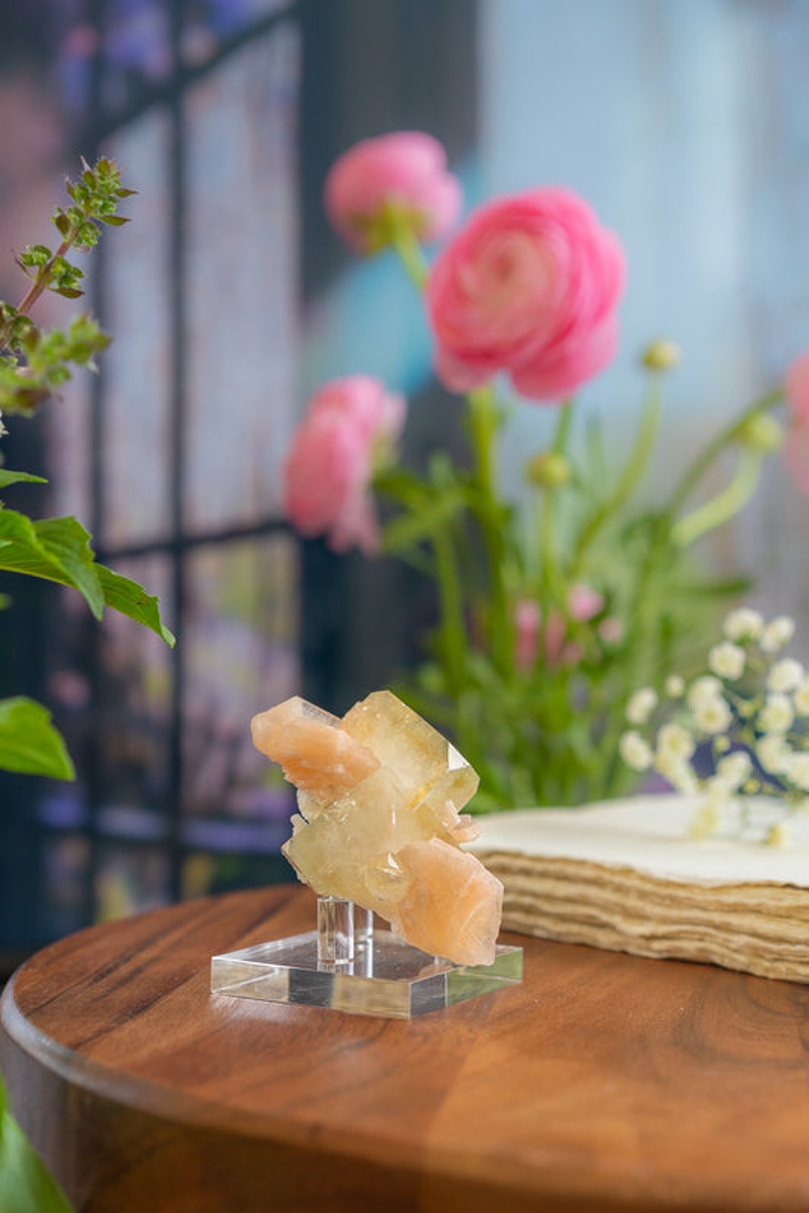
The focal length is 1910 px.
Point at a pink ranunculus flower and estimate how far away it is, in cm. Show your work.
Location: (527, 295)
Opposite edges: (468, 390), (585, 202)
Size in the image = √((585 - 468)² + (390 - 202)²) = 221 px
Physical size ≈ 6.5 cm
Depth = focal length × physical size / size in the image = 1910 × 6.5 / 221 = 56.2 cm
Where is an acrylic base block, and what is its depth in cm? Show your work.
Location: (360, 976)
Opposite edges: (211, 973), (521, 979)
Size in the image = √((521 - 211)² + (979 - 973)²) = 310 px
Physical size ≈ 6.2 cm
Depth = focal length × physical size / size in the image = 1910 × 6.2 / 310 = 38.2 cm
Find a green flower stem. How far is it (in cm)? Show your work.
Location: (492, 523)
Opposite edges: (480, 389), (504, 674)
Size in the image = √((504 - 480)² + (674 - 389)²) = 286 px
Physical size ≈ 9.1 cm
Depth = focal length × physical size / size in the image = 1910 × 9.1 / 286 = 60.8 cm
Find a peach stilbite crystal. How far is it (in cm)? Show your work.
Location: (386, 822)
Opposite edges: (298, 700), (489, 961)
Size in the image = √((489 - 298)² + (961 - 700)²) = 323 px
Physical size ≈ 6.4 cm
Depth = focal length × physical size / size in the image = 1910 × 6.4 / 323 = 37.8 cm
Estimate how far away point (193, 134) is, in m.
0.755
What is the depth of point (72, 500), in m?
0.740
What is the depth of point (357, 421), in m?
0.623
